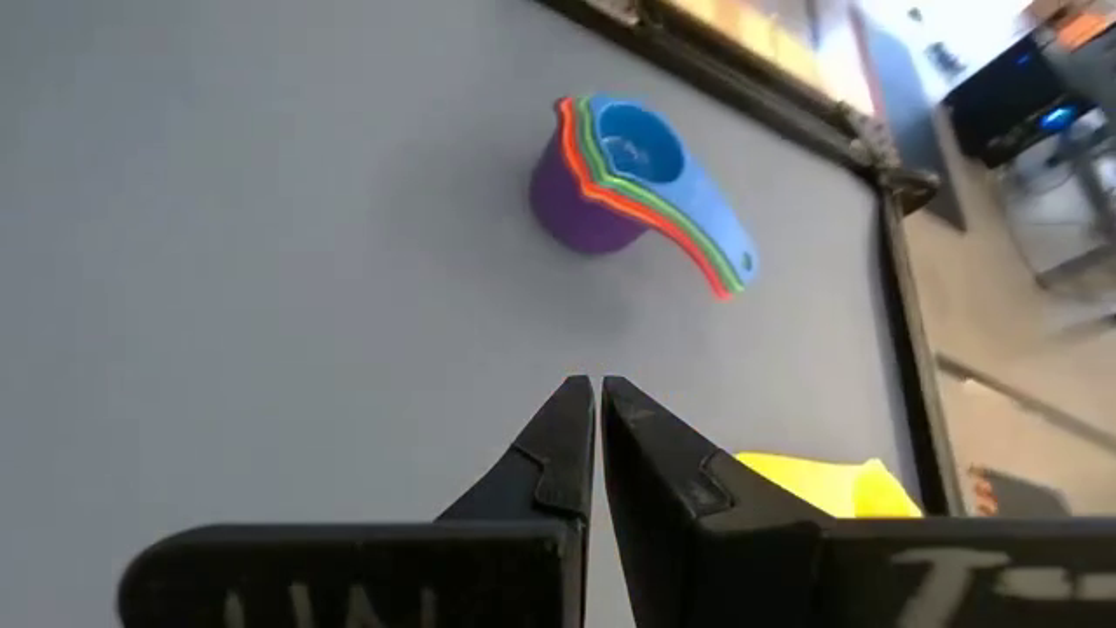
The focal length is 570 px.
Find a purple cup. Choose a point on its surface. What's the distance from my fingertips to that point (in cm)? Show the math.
Where the fingertips would meet: pixel (610, 409), depth ≈ 10.9 cm
Purple cup: pixel (579, 220), depth ≈ 32.9 cm
Forward = object depth − fingertip depth = 32.9 − 10.9 = 22.0 cm
Right of the fingertips ≈ 0.4 cm
Down from the fingertips ≈ -7.1 cm
Total distance = √(forward² + right² + down²) = √(22.0² + 0.4² + (-7.1)²) = 23.1 cm
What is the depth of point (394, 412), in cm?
26.3
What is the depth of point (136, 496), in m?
0.208
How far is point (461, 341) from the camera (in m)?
0.293
